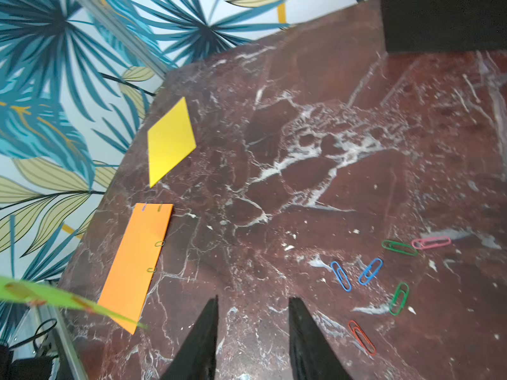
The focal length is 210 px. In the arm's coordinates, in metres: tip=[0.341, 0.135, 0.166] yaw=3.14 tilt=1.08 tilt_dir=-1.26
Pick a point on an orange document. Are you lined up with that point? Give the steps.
Orange document: at (137, 262)
Where the gripper would land if lowered straight down: (332, 316)
Gap right in the picture: about -0.355 m
Gap up in the picture: about 0.085 m
Picture right, in the arm's axes = (cos(yaw), sin(yaw)) = (cos(3.14), sin(3.14)) = (-1.000, 0.002)
Picture up, in the arm's axes = (-sin(yaw), cos(yaw)) = (-0.002, -1.000)
Move = gap right * picture right + gap up * picture up = -0.355 * (-1.000, 0.002) + 0.085 * (-0.002, -1.000) = (0.355, -0.086) m
New position = tip + move = (0.341, 0.135) + (0.355, -0.086) = (0.696, 0.049) m
Distance to move = sqrt(0.355^2 + (-0.086)^2) = 0.365 m
Lined up (within 0.02 m)? 0.365 >= 0.02, so no
